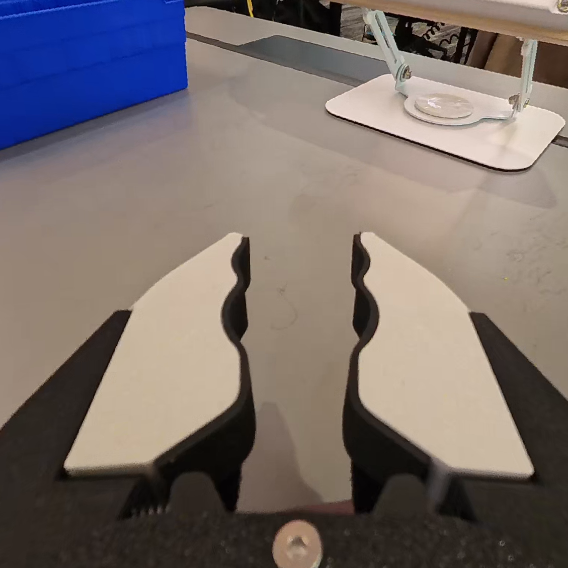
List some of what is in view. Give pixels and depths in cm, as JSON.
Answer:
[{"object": "bench", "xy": [342, 203], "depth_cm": 31.7}]

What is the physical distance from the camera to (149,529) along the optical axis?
0.174 ft

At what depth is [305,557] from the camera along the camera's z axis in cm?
5.4

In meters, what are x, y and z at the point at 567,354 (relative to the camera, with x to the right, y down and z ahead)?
(0.154, 0.037, 0.213)

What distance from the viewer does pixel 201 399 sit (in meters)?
0.074

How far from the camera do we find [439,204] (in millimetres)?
315

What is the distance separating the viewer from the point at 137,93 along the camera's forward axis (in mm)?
449

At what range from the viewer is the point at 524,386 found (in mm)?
74

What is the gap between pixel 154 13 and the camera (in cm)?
41.0

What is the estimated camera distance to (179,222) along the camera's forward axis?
301mm

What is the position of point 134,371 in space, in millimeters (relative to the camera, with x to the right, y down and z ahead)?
(-28, 16, 80)
